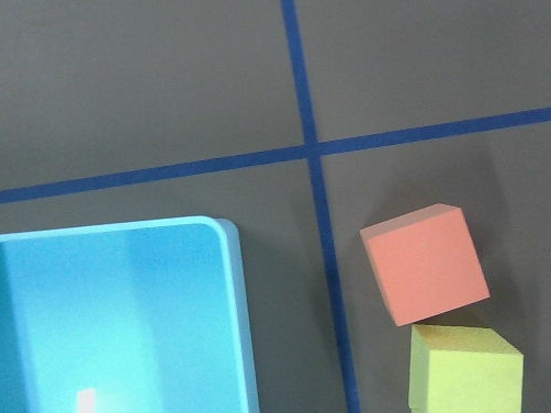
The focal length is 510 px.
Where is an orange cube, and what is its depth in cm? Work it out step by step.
Pixel: (422, 255)
Edge pixels: (377, 279), (473, 247)
Size in the image = sqrt((473 - 377)^2 + (279 - 247)^2) = 101 px
Real size ≈ 6.4 cm
Depth = focal length * real size / size in the image = 510 * 6.4 / 101 = 32.3 cm
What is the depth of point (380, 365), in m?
0.393
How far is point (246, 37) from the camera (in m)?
0.375
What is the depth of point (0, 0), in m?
0.381
